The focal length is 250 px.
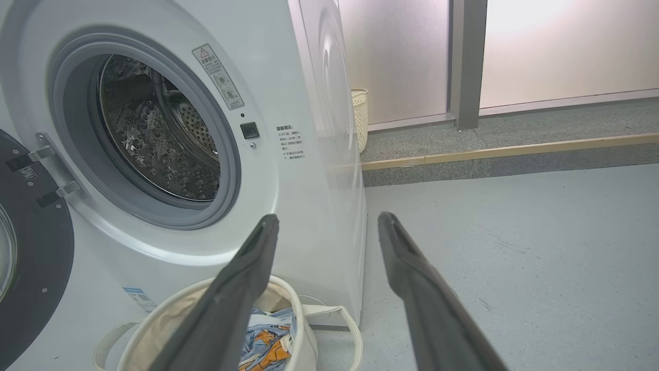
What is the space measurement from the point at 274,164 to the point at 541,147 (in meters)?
0.997

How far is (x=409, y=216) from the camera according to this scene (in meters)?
0.884

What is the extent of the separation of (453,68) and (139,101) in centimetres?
118.9

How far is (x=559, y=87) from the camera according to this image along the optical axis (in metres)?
1.090

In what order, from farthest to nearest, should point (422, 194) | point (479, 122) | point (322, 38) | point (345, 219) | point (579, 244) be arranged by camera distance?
point (479, 122) > point (422, 194) > point (579, 244) > point (345, 219) > point (322, 38)

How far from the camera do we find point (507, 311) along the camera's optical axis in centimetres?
53.7

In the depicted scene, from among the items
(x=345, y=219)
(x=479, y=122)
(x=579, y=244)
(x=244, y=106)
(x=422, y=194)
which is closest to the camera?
(x=244, y=106)

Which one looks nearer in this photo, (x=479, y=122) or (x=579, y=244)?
(x=579, y=244)

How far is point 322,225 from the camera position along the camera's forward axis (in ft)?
1.344

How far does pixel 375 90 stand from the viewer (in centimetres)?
127.5

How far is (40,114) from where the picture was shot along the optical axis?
40.7 cm

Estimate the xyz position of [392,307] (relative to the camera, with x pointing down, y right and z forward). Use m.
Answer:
(0.292, 0.156, 0.602)

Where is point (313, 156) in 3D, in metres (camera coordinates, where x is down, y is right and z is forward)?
(-0.038, -0.019, 0.348)

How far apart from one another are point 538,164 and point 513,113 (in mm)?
320

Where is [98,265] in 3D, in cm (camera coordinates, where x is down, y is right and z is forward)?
(19.7, -55.3, 60.2)

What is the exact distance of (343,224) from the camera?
0.451 m

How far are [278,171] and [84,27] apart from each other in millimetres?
320

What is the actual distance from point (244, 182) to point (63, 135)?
332 millimetres

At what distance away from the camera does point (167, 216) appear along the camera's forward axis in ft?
1.639

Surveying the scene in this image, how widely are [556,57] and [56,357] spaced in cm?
203.1

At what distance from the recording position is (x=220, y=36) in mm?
293

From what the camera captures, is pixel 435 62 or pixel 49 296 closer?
pixel 49 296

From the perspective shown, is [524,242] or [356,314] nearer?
[356,314]
